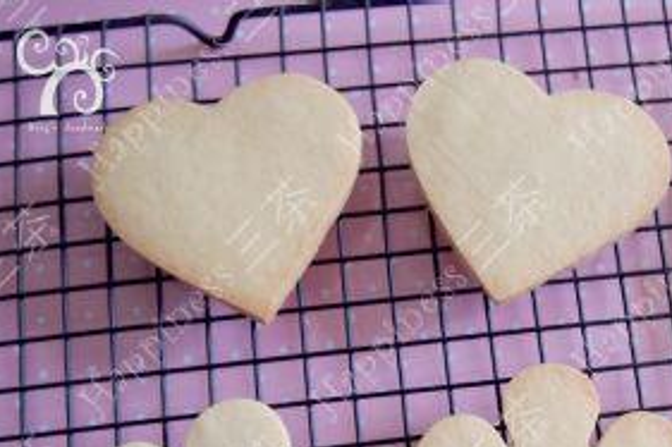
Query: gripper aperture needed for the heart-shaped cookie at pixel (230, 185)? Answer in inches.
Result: Something like 2.5 inches.
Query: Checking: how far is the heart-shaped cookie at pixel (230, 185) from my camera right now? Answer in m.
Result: It's roughly 0.462 meters from the lens.
